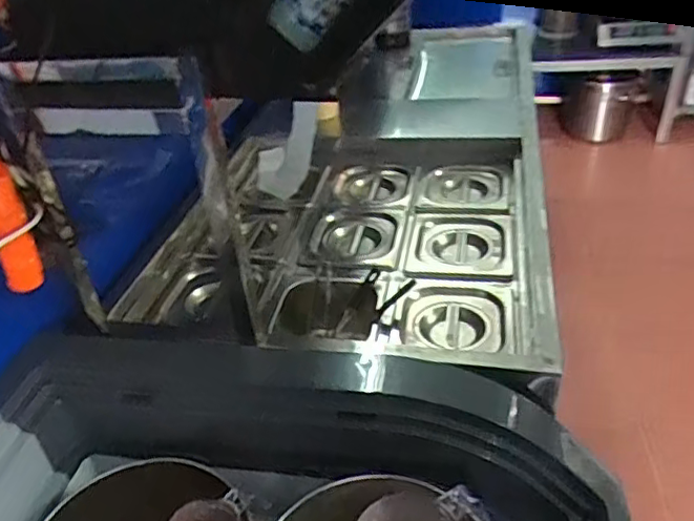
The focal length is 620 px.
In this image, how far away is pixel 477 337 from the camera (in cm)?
87.1

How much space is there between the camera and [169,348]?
0.72m

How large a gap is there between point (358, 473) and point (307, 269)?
0.41 meters

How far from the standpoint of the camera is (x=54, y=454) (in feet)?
2.25

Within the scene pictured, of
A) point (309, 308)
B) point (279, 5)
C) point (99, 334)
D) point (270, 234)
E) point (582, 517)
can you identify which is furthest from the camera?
point (270, 234)

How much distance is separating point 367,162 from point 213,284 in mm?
581

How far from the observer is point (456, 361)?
28.81 inches

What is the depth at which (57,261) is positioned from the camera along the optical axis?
2.246 ft

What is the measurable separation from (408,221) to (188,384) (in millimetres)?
529

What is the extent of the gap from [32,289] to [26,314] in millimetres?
31

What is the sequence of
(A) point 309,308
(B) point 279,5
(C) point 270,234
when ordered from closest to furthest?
1. (B) point 279,5
2. (A) point 309,308
3. (C) point 270,234

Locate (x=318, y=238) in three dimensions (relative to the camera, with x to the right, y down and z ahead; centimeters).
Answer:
(-5.1, -3.9, 111.8)

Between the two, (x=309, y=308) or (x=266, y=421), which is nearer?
(x=266, y=421)

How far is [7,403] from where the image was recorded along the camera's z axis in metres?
0.66

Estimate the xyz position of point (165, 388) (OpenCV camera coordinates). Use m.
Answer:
(-0.203, 0.142, 0.683)

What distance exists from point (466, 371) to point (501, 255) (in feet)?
1.14

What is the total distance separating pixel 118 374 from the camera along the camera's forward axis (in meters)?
0.69

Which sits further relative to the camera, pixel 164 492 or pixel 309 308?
pixel 309 308

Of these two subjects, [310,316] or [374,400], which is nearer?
[374,400]

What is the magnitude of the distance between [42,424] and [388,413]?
38.7 cm

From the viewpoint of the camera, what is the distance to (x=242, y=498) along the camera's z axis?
0.61 m

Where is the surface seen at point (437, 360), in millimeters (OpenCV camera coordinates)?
(104, 116, 724)

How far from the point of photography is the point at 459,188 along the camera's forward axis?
3.995 feet
